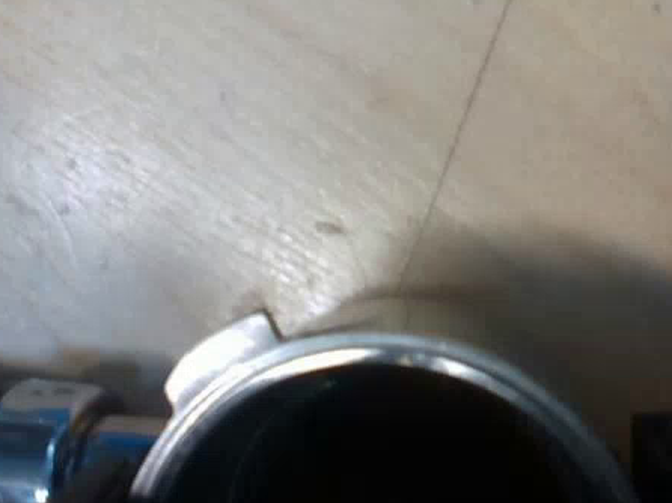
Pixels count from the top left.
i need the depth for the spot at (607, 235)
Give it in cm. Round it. About 12cm.
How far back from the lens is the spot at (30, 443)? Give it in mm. About 128mm.
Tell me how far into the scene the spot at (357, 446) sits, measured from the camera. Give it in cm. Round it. About 13cm.
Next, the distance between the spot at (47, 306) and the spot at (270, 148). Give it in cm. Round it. About 5cm.
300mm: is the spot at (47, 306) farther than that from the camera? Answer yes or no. No.
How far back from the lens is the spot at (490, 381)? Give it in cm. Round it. About 10cm.
